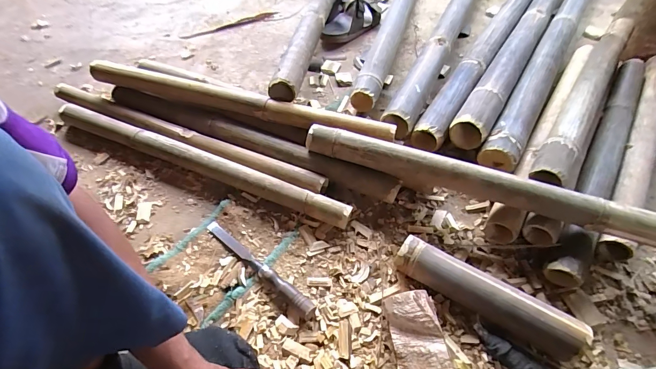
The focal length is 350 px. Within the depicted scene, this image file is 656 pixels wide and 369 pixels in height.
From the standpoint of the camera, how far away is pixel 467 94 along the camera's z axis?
0.734m

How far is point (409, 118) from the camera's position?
0.667 metres

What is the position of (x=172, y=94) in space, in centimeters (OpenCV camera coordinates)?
(-31.7, -18.3, 70.4)

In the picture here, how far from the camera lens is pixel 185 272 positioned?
1.844 feet

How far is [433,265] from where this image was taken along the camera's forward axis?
52.1 centimetres

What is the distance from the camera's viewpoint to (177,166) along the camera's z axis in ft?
2.223

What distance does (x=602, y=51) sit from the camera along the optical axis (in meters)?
0.778

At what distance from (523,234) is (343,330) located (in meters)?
0.345

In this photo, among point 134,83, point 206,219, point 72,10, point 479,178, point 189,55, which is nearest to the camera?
point 479,178

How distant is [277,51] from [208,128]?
0.361 meters

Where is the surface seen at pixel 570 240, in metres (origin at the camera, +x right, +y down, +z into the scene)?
(0.388, 0.089, 0.552)

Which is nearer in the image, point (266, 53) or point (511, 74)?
point (511, 74)

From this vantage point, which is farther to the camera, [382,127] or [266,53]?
[266,53]

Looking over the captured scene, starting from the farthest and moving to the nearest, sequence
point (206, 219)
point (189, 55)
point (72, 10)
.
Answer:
point (72, 10), point (189, 55), point (206, 219)

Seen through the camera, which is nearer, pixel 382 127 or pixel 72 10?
pixel 382 127

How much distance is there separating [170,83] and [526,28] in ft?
2.791

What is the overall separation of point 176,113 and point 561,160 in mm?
730

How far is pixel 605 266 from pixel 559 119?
0.276 meters

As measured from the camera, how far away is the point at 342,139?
0.616 meters

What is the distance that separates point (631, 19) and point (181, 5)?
120.6 centimetres

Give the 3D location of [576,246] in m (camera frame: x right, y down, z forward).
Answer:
(0.392, 0.099, 0.546)

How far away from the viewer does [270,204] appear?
63.1 centimetres

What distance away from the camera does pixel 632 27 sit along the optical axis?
0.864 m
